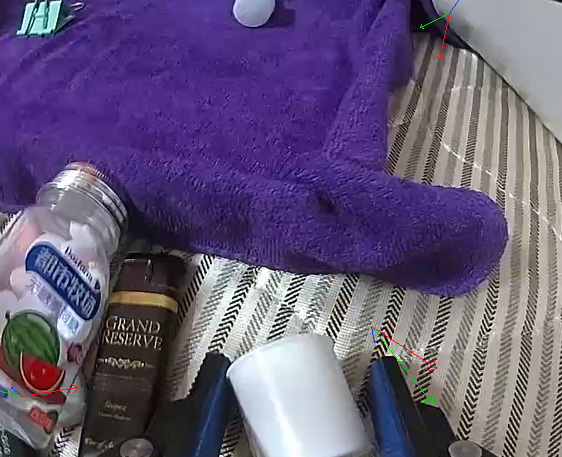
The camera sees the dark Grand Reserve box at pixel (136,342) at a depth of 0.120 m.
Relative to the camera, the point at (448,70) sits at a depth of 0.223 m.
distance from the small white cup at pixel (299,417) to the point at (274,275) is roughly 0.059 m
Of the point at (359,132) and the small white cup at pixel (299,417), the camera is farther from the point at (359,132).
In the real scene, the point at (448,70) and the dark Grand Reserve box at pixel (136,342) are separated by 0.210 m, point to point.
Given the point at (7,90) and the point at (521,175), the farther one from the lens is the point at (7,90).
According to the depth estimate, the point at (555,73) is 0.167 m from the camera.
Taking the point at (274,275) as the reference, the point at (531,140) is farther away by 0.044 m.
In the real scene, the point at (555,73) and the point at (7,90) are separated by 0.300 m, point to point.
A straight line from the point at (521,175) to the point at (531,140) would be 0.030 m long.
